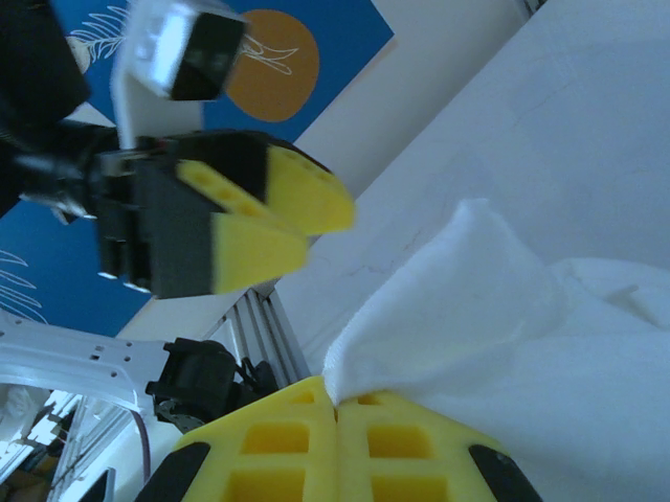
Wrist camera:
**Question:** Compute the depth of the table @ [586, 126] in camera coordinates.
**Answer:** It's 0.436 metres away.

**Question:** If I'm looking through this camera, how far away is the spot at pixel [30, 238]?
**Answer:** Close to 0.607 metres.

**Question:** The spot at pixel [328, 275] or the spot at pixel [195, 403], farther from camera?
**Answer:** The spot at pixel [328, 275] is further away.

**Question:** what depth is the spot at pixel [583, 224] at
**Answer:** Depth: 0.366 metres.

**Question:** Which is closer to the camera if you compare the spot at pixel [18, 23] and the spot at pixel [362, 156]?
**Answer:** The spot at pixel [18, 23], by the look of it.

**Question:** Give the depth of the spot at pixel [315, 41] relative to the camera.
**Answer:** Depth: 0.643 metres.

